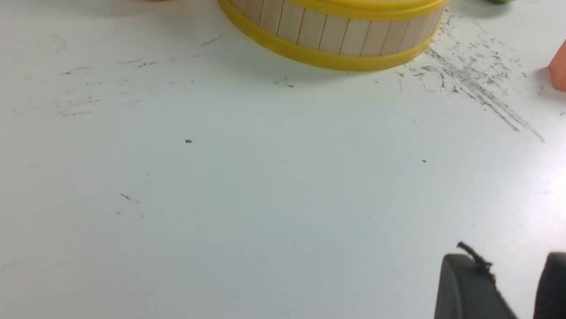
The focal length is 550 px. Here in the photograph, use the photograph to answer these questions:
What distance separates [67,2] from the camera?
1.530 feet

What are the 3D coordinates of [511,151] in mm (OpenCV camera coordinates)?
(185, -6, 439)

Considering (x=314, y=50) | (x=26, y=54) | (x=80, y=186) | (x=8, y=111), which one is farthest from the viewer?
(x=314, y=50)

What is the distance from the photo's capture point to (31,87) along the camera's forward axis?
0.398 meters

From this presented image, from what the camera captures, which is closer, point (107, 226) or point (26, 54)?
point (107, 226)

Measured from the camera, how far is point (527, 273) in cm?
36.4

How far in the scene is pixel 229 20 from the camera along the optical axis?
48.9 cm

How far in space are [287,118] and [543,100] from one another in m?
0.243

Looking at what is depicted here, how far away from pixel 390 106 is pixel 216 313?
9.03 inches

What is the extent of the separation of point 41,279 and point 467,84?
0.372 m

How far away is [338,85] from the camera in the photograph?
1.500 feet

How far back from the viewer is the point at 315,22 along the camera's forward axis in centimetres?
44.0

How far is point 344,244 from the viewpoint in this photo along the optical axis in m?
0.354

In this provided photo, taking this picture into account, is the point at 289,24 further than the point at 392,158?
Yes

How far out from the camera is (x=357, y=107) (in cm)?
44.3

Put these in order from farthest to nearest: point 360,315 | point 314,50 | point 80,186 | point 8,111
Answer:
point 314,50, point 8,111, point 80,186, point 360,315

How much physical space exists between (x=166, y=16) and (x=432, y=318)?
0.327 m

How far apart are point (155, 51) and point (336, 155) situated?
17.0 cm

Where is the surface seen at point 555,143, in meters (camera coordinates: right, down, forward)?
(0.228, -0.014, 0.455)

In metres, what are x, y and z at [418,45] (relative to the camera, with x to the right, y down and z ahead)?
(0.121, -0.102, 0.488)

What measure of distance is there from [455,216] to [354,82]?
0.145 metres

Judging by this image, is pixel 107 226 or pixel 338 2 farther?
pixel 338 2

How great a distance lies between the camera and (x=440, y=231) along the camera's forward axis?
374 mm
